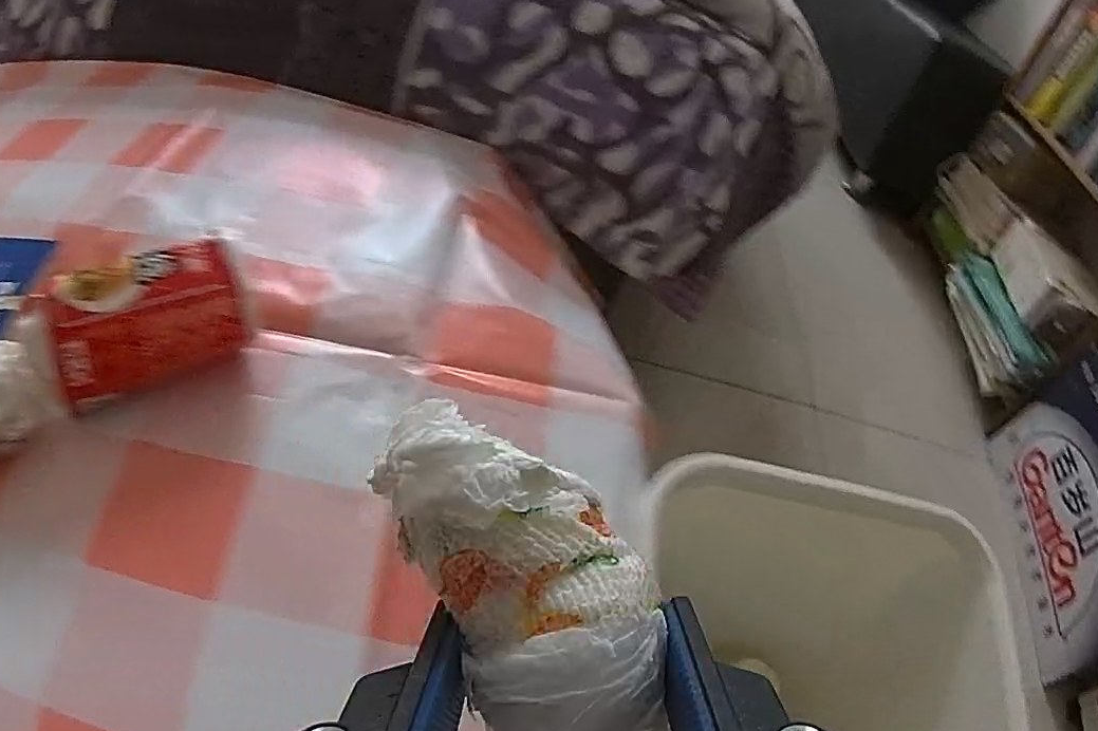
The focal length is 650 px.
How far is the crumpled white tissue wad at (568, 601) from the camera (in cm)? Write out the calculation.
Real span: about 3.4 cm
Endpoints: (466, 648), (648, 566)
Apparent span = sqrt((648 - 466)^2 + (648 - 566)^2) = 200 px
Depth = focal length * real span / apparent span = 650 * 3.4 / 200 = 11.1 cm
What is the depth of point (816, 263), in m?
0.942
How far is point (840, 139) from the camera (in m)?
1.225
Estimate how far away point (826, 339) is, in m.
0.837
